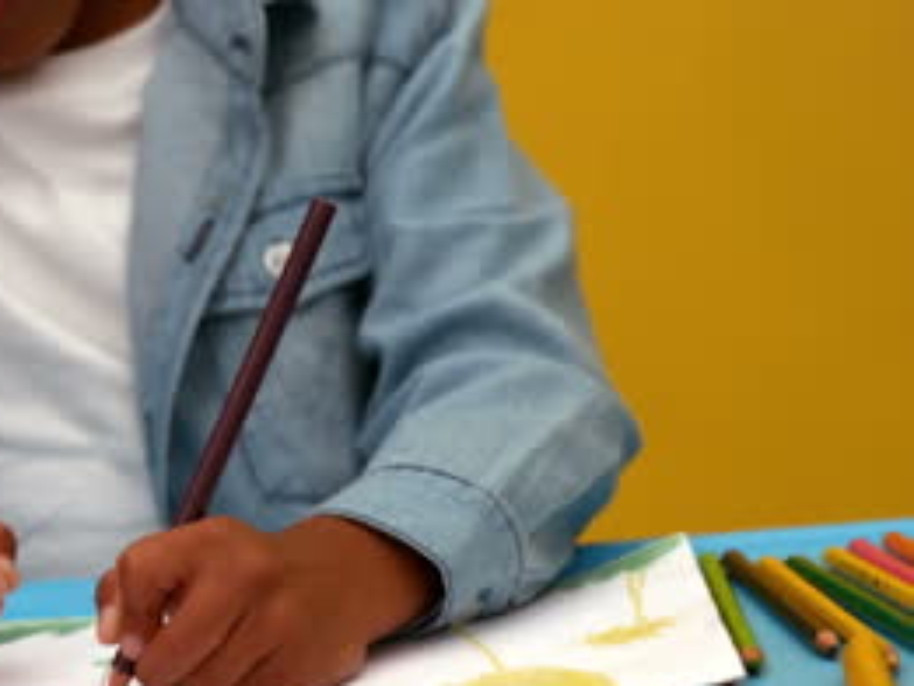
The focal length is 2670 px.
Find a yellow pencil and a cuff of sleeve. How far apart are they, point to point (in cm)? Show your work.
Yellow pencil: at (821, 607), depth ≈ 76.9 cm
Cuff of sleeve: at (442, 537), depth ≈ 80.8 cm
Offset in the image plane ≈ 10.5 cm
Depth offset = 80.8 − 76.9 = 3.9 cm
Total distance = √(offset in the image plane² + depth offset²) = √(10.5² + 3.9²) = 11.2 cm
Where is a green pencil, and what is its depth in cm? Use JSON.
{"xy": [730, 614], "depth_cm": 77.6}
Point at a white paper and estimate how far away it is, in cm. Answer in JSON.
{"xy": [397, 684], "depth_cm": 75.8}
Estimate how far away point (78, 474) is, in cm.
104.3
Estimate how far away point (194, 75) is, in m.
1.028
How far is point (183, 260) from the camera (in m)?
1.009
